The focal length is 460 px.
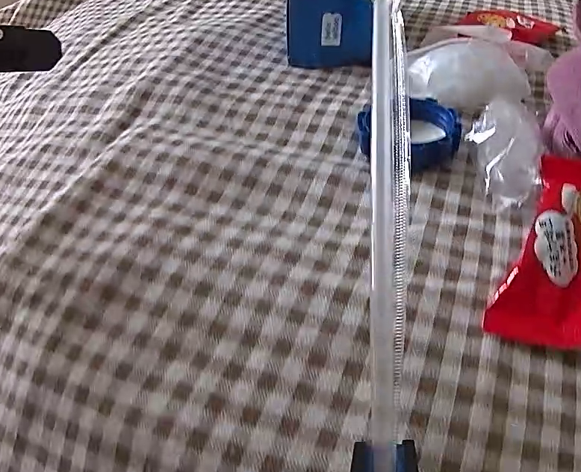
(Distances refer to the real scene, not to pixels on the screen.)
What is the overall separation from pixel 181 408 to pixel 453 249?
123 millimetres

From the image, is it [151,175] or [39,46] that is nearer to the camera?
[39,46]

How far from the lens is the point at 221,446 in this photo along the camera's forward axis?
0.13 m

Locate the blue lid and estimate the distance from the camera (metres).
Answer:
(425, 133), 0.233 metres

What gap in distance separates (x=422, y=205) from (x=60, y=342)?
0.16 metres

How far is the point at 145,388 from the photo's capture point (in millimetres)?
146

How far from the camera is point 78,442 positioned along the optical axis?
0.451 feet

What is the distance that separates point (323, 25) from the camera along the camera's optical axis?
27.4cm

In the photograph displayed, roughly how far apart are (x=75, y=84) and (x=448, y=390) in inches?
13.39

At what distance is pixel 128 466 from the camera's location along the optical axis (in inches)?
5.05

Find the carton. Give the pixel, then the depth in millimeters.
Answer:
(331,17), 269 millimeters

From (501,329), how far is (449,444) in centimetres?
4.9

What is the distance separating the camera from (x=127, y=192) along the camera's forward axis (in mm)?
222

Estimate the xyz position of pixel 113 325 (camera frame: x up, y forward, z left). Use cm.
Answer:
(-3.1, 16.4, 6.8)

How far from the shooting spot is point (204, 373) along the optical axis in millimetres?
148

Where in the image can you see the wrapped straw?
[387, 155]

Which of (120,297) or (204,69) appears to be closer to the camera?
(120,297)

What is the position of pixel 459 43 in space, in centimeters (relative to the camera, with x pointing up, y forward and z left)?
(11.4, 23.4, -8.8)

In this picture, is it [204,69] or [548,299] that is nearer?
[548,299]

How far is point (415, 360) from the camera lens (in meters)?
0.14
